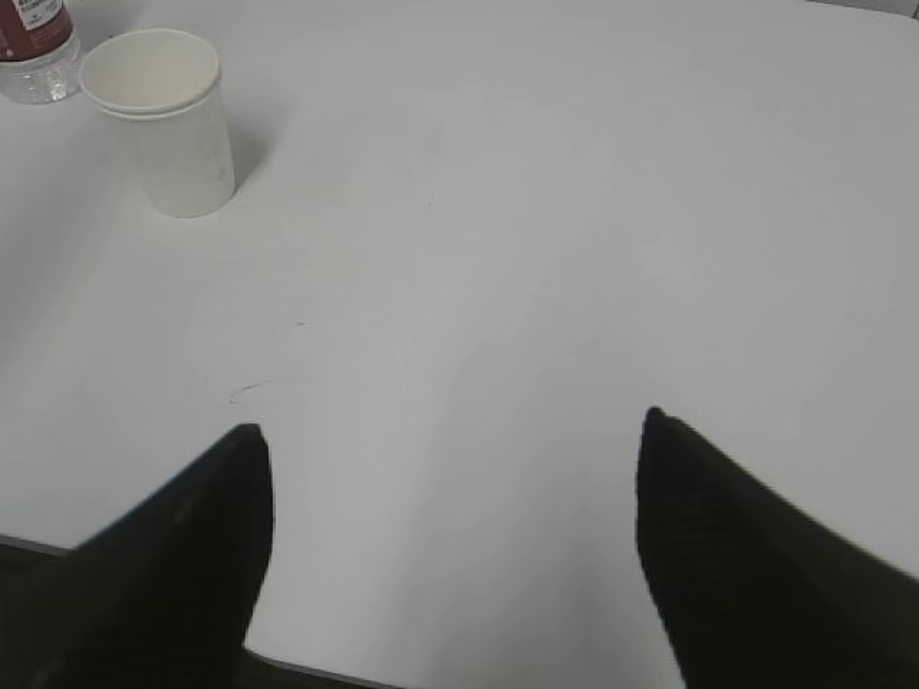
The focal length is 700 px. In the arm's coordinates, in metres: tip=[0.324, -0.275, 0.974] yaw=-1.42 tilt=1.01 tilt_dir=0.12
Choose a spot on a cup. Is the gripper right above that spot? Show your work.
Cup: pixel (151, 79)
Going straight down, the gripper lands at: (425, 661)
Gap right in the picture ≈ -0.162 m
Gap up in the picture ≈ 0.305 m
Picture right, in the arm's axes = (cos(yaw), sin(yaw)) = (cos(-1.42), sin(-1.42)) = (0.150, -0.989)
Picture up, in the arm's axes = (-sin(yaw), cos(yaw)) = (0.989, 0.150)
Move = gap right · picture right + gap up · picture up = -0.162 · (0.150, -0.989) + 0.305 · (0.989, 0.150) = (0.277, 0.206) m
Target = tip + move = (0.324, -0.275) + (0.277, 0.206) = (0.601, -0.069) m
Length of the move = √(0.277² + 0.206²) = 0.345 m
Lined up (within 0.02 m)? 0.345 ≥ 0.02, so no
